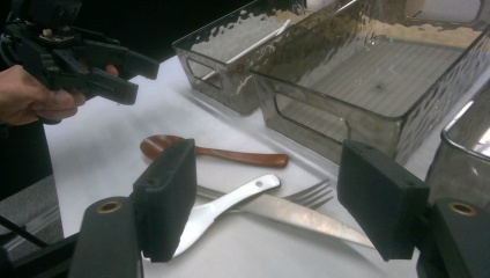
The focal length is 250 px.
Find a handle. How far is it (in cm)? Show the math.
Position in the image: (267, 182)
Edges: (213, 209), (277, 177)
Size in the image = √((277 − 213)² + (209 − 177)²) = 72 px
Actual size ≈ 6.5 cm
Depth = focal length × actual size / size in the image = 250 × 6.5 / 72 = 22.6 cm
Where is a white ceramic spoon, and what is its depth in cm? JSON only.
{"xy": [205, 212], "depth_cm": 22.1}
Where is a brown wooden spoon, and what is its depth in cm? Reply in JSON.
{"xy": [155, 143], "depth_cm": 30.2}
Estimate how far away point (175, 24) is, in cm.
126.2
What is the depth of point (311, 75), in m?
0.335
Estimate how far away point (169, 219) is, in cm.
7.0
